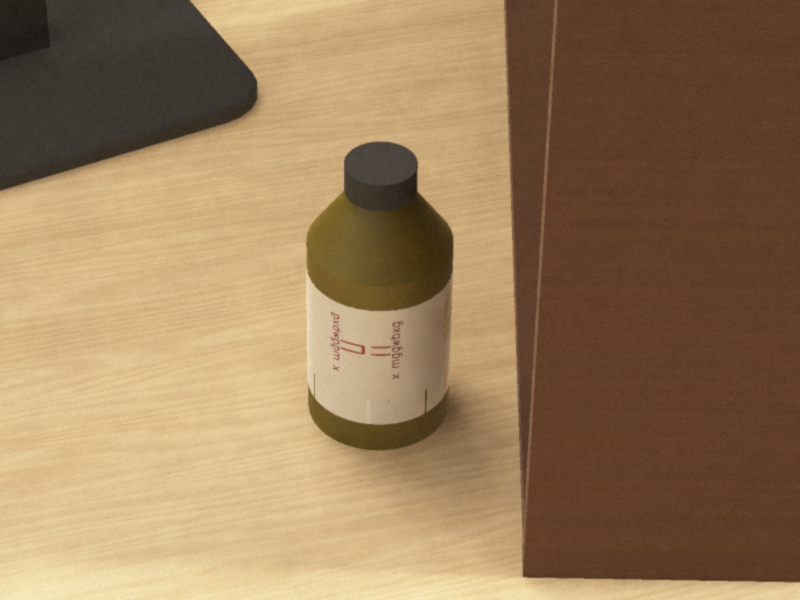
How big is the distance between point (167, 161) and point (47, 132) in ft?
0.20

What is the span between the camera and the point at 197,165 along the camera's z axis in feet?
4.20

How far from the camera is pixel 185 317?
119.3 cm

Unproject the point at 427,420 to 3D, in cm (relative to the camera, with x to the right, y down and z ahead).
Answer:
(1.2, 5.1, 112.6)

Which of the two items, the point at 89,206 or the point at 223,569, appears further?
the point at 89,206

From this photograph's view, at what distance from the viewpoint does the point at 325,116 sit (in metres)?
1.31

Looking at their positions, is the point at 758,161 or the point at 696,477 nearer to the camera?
the point at 758,161

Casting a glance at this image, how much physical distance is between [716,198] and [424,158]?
35.9 cm

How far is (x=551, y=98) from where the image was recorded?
92.0 centimetres

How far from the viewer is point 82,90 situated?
51.64 inches

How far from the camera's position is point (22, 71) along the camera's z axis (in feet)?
4.34

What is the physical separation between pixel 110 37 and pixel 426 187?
0.20 metres

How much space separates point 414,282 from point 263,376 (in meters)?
0.12

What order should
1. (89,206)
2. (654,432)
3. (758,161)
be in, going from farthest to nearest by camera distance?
(89,206), (654,432), (758,161)

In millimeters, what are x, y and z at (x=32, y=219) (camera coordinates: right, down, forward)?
(-173, -38, 1247)

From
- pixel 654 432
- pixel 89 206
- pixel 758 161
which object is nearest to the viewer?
pixel 758 161

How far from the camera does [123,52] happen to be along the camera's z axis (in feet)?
4.39

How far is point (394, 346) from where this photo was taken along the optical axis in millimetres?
1090

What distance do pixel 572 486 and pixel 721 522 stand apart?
63mm

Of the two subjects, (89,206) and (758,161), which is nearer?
(758,161)

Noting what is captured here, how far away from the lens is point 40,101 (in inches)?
51.33

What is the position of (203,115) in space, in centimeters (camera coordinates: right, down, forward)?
(-9.7, -9.1, 129.8)

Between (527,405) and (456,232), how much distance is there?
143 millimetres
